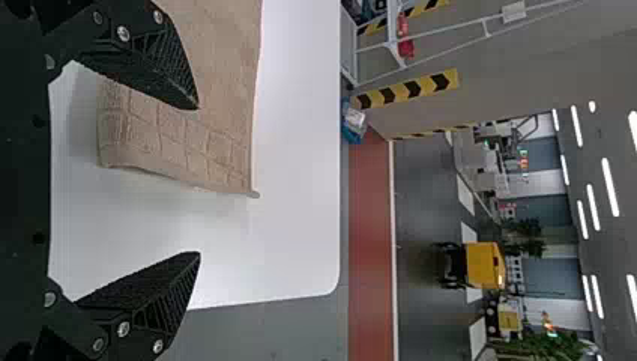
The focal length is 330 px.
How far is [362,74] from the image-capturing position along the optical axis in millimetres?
2514

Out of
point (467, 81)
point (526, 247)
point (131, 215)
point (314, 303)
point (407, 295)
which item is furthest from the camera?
point (526, 247)

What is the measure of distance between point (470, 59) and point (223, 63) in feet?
6.997

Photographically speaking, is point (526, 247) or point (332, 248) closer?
point (332, 248)

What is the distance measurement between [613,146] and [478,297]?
3.931 m

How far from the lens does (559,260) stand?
11.719 metres

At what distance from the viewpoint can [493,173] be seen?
784.8 centimetres

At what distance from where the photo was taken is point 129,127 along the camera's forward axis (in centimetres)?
24.4

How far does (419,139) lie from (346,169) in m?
2.309

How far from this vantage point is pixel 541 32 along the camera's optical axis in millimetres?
1901

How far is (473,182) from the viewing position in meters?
7.778

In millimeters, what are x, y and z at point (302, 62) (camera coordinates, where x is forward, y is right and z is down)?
(522, -33, -187)

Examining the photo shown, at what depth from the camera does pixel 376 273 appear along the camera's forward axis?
2654 millimetres

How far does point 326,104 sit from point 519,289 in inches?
564.40

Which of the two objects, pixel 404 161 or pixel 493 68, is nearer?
pixel 493 68

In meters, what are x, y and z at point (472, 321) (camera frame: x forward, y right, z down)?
(5.953, 2.739, 2.610)

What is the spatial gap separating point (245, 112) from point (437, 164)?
5.078 meters

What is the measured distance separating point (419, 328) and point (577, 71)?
271.5 centimetres

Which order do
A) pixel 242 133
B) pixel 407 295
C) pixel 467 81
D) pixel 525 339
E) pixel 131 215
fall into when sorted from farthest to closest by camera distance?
pixel 525 339, pixel 407 295, pixel 467 81, pixel 242 133, pixel 131 215

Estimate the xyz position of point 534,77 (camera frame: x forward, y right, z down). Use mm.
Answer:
(2075, 1351, -652)

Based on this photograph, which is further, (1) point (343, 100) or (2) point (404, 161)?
(2) point (404, 161)

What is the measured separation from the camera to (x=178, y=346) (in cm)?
114.4

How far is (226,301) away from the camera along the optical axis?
1.101 feet
